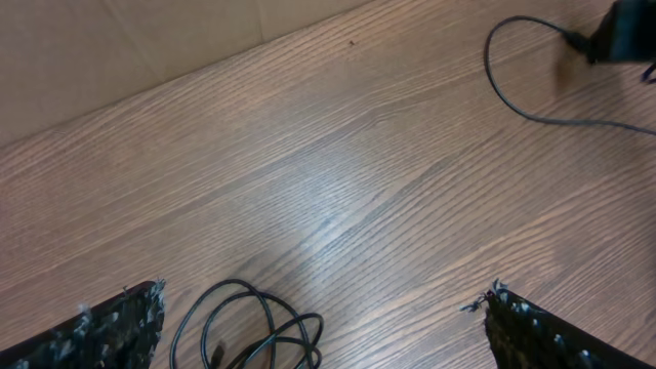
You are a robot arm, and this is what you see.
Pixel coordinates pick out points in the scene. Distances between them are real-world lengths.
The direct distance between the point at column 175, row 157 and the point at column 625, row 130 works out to 24 in.
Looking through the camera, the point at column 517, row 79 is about 19 in away.
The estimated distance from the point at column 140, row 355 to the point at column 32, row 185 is 17 in.
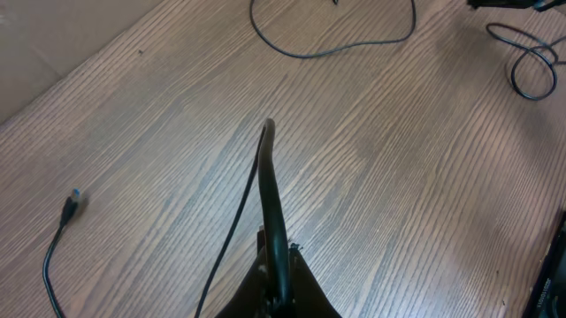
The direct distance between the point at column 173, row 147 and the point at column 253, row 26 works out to 10 in.
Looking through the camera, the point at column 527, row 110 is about 20 in away.
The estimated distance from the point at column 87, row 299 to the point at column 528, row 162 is 27 in.
